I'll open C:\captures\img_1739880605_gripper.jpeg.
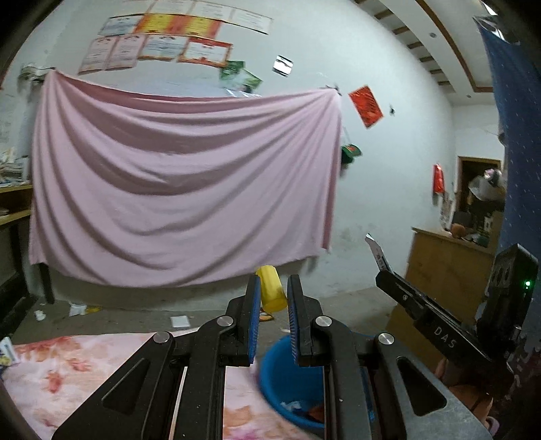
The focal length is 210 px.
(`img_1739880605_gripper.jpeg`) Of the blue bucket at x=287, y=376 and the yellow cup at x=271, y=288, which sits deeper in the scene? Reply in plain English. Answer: Of the blue bucket at x=287, y=376 and the yellow cup at x=271, y=288, the more distant from the viewpoint is the blue bucket.
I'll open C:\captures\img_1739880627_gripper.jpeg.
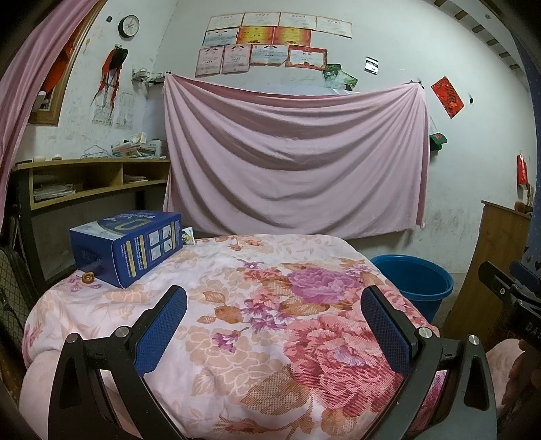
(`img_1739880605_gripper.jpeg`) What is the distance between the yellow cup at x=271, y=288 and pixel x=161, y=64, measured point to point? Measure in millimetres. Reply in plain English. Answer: Between the yellow cup at x=271, y=288 and pixel x=161, y=64, the distance is 1232 mm.
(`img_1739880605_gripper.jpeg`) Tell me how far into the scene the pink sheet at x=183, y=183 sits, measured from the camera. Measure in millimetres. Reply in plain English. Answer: The pink sheet at x=183, y=183 lies at roughly 894 mm from the camera.
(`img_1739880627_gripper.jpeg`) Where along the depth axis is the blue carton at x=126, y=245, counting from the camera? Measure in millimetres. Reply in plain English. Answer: As far as I can tell, the blue carton at x=126, y=245 is 231 mm from the camera.
